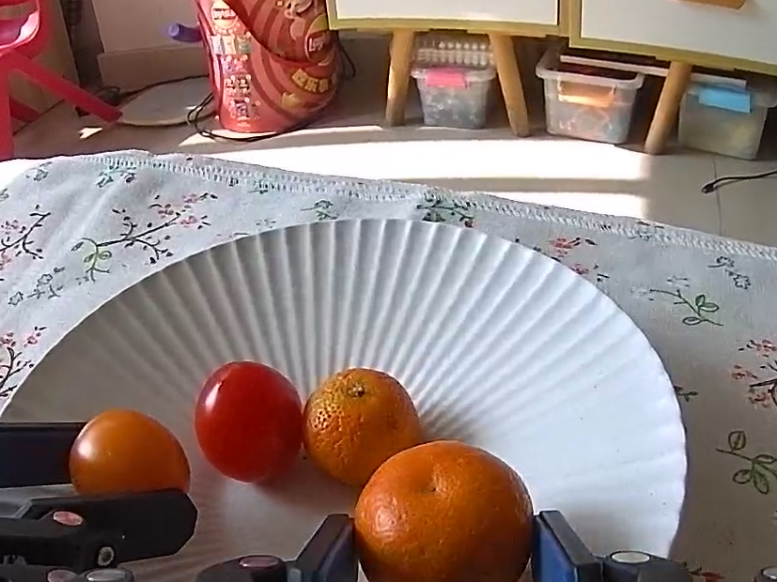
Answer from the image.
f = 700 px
Operator: Looking from the camera, on which side of the tomato seen at [247, 418] would you fail to find the mandarin seen at [445, 515], right or left?
1. left
2. right
Robot: 1. left
Operator: In a re-render with exponential distance fog, which would show stronger contrast, the tomato seen at [247, 418] or the mandarin seen at [445, 515]?
1. the mandarin
2. the tomato
Robot: 1. the mandarin
Operator: If the arm must approach the mandarin seen at [445, 515] from the side without crossing over the tomato seen at [247, 418] in the image, should it come from the right or left?
1. left
2. right
Robot: 2. right
Operator: In image coordinates where y increases downward, which object has the smaller y value: the tomato seen at [247, 418] or the mandarin seen at [445, 515]?
1. the mandarin
2. the tomato
Robot: 2. the tomato
